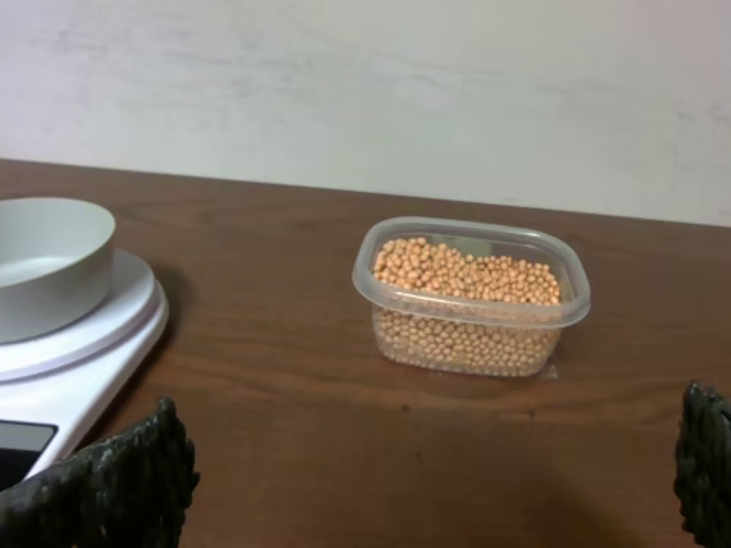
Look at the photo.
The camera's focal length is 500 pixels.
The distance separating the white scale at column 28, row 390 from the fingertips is 289 millimetres.
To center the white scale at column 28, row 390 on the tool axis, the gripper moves 223 millimetres to the left and 105 millimetres down.
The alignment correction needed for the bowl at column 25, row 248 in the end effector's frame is 280 millimetres to the left and 57 millimetres down.
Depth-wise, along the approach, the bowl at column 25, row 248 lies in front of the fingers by 245 millimetres.
